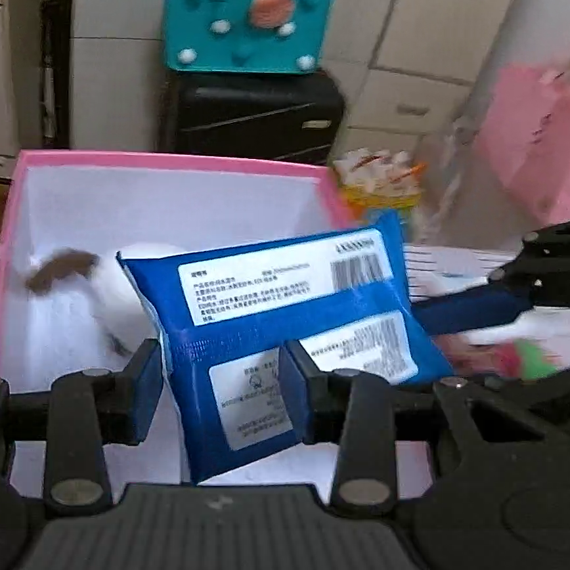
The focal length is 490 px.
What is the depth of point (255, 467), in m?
0.29
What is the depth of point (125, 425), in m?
0.10
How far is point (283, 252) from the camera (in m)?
0.19
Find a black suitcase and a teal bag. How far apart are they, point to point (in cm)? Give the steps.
Black suitcase: pixel (260, 116), depth ≈ 91.0 cm
Teal bag: pixel (238, 12), depth ≈ 79.6 cm
Offset in the image plane ≈ 17.0 cm
Depth offset = 91.0 - 79.6 = 11.4 cm
Straight-line distance = √(offset in the image plane² + depth offset²) = √(17.0² + 11.4²) = 20.5 cm
